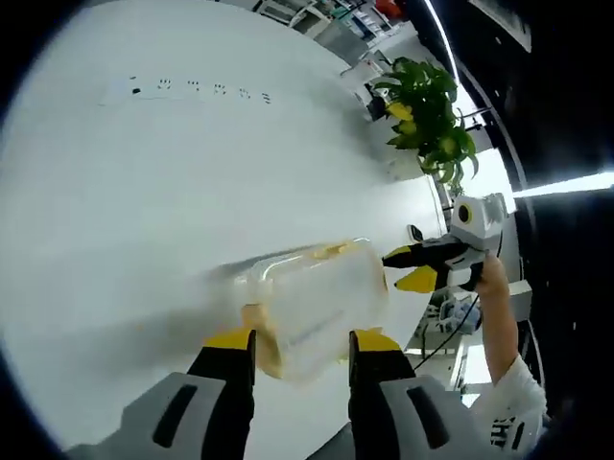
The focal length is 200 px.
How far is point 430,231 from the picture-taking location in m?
0.80

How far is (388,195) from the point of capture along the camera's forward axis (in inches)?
19.47

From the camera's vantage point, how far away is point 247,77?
0.25m

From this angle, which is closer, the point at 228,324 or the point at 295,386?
the point at 228,324

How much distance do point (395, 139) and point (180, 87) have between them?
45.9 centimetres

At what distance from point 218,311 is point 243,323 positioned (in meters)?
0.03

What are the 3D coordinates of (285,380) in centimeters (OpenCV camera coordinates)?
(-2.3, 17.2, 19.7)

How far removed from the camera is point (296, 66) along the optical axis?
0.36 meters

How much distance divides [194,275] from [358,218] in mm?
290

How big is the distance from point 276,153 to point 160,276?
0.21 m

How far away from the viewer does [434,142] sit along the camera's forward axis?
373 millimetres

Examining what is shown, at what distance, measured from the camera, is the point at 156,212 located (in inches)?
5.75

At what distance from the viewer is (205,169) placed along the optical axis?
0.19m

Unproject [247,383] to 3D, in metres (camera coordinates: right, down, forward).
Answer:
(-0.022, 0.056, 0.060)

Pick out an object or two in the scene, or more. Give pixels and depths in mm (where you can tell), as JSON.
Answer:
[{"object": "worktop", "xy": [144, 192], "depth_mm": 139}, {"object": "clear plastic food container", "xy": [315, 302]}, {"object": "yellow latches", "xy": [324, 251]}]

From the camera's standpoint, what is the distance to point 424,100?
1.047 ft

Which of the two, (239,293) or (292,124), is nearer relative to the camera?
(239,293)

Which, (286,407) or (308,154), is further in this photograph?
(308,154)
